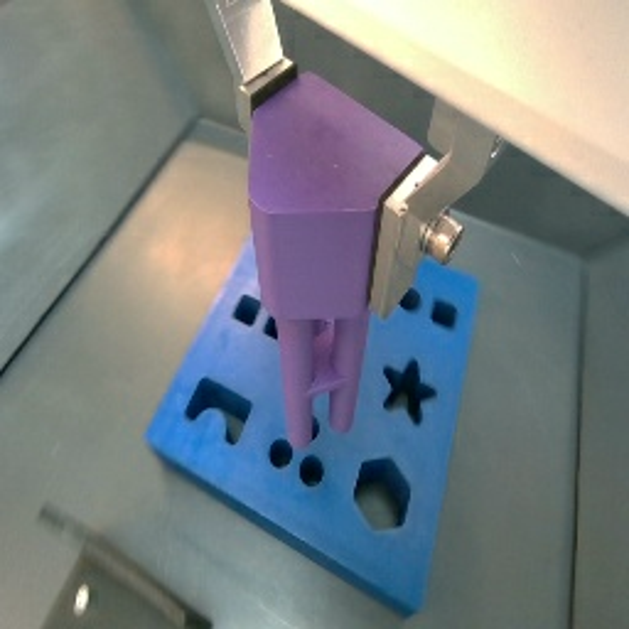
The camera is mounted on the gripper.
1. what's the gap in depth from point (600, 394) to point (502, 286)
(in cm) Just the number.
7.9
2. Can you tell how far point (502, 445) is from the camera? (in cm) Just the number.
35.3
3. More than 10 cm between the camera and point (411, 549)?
yes
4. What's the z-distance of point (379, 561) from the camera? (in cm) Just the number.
26.8
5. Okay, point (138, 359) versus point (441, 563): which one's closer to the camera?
point (441, 563)
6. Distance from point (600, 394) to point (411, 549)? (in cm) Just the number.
22.5
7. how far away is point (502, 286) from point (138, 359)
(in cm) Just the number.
40.2
